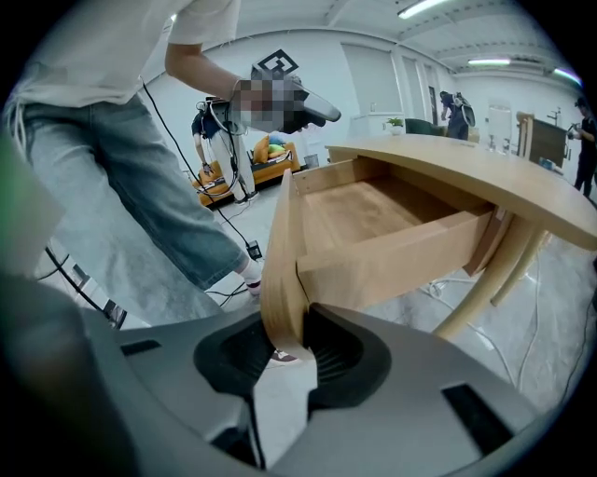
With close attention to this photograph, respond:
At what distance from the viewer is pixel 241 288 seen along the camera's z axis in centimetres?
61.7

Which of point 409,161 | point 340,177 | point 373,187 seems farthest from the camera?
point 340,177

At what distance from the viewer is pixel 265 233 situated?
1.002 metres

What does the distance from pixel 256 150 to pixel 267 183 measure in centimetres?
53.4

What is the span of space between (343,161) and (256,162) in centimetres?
193.7

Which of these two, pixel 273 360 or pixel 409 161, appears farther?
pixel 273 360

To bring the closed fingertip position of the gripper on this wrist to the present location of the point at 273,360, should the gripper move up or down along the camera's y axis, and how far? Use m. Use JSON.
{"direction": "down", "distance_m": 0.371}

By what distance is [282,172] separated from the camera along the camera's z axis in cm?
183.5

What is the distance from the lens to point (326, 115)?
194 millimetres

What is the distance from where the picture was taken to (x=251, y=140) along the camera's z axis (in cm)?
207.1

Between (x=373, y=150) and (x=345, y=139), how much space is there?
9.272ft

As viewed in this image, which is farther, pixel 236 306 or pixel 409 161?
pixel 236 306

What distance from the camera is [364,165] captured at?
1.133 feet

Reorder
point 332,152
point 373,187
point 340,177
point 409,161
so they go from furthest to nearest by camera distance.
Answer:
point 332,152 > point 340,177 > point 373,187 > point 409,161

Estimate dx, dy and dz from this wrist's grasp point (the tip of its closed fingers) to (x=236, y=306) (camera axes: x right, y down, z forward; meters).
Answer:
(-0.257, 0.267, 0.439)

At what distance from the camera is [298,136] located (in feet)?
7.166

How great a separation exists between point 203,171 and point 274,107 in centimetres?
238.5

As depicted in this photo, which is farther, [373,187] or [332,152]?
[332,152]

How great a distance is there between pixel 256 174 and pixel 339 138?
1791 mm

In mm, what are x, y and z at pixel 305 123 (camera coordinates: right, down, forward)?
(21, -267, 286)

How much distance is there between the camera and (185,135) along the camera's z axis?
1.806 meters

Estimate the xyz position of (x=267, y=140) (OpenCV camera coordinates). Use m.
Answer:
(-0.404, -1.283, 1.685)

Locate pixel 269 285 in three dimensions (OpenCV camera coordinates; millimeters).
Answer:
(-16, 29, 76)

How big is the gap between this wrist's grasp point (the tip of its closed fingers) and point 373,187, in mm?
256

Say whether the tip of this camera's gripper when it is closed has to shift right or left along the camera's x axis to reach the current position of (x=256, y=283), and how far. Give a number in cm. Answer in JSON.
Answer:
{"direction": "left", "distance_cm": 15.9}

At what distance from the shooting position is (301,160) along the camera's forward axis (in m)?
2.417

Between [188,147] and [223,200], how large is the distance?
1.330 meters
